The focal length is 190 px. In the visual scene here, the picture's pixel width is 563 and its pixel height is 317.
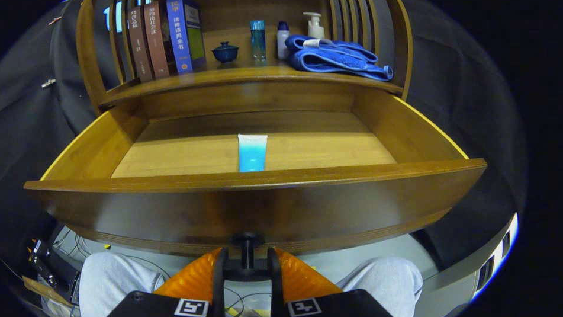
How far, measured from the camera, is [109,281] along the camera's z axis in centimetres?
17.7

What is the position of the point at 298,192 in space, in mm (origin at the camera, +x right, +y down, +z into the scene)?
(10, 22, 107)

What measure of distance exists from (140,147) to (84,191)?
0.867ft

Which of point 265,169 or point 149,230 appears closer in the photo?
point 149,230

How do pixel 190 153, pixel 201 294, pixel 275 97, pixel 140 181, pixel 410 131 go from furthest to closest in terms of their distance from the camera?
pixel 275 97, pixel 190 153, pixel 410 131, pixel 140 181, pixel 201 294

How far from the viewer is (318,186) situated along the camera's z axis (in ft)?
0.348

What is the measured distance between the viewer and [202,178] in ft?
0.341

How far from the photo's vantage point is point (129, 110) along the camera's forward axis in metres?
0.293

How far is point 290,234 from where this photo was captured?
137 mm

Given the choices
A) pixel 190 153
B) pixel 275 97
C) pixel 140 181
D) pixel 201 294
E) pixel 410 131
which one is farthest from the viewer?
pixel 275 97

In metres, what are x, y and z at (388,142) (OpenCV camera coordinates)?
(0.196, -0.037, 0.313)

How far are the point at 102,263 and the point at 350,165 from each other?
0.524 meters

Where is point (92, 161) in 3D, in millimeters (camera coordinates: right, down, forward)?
(-281, -4, 188)

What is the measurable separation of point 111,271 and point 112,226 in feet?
0.894

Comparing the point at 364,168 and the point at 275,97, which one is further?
the point at 275,97

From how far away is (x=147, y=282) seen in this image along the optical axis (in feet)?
0.785

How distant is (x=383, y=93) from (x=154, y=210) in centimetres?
37.4

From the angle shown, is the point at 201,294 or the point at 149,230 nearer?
the point at 201,294

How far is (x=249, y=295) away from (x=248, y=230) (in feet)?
2.913

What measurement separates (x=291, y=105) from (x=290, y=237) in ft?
1.127

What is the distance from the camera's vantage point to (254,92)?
0.380m

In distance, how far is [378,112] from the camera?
328mm

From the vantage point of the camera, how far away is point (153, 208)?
4.02 inches
